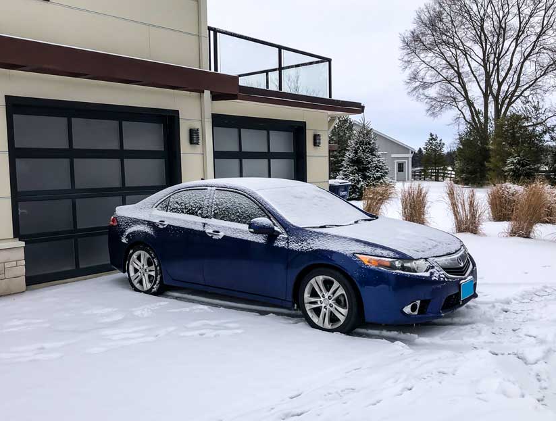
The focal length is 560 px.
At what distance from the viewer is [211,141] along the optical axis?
10251 millimetres

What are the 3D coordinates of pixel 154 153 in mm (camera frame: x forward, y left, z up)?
(9533, 2092, 959)

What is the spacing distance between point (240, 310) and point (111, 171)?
3.74 metres

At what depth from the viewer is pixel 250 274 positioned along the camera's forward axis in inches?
239

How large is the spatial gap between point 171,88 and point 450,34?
29.4m

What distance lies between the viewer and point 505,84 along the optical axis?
1371 inches

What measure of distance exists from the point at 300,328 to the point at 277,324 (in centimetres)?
28

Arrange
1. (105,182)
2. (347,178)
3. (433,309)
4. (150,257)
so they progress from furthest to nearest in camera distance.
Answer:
(347,178) → (105,182) → (150,257) → (433,309)

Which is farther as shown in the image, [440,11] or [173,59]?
[440,11]

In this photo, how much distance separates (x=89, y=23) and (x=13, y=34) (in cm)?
125

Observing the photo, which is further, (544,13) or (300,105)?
(544,13)

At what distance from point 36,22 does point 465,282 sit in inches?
257

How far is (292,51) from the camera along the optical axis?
1174 cm

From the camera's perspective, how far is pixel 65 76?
26.2 feet

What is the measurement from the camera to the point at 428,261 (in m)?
5.38

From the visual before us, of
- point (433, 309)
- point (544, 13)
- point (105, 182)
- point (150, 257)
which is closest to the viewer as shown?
point (433, 309)

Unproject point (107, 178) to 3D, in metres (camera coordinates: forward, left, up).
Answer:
(8.78, 2.67, 0.51)

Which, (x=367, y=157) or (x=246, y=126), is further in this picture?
(x=367, y=157)

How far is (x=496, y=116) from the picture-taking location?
113 feet

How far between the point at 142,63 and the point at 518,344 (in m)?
6.31

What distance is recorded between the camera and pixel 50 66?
7265 mm

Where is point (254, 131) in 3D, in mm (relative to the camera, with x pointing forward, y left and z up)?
(11477, 481, 1604)

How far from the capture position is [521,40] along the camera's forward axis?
33.3m
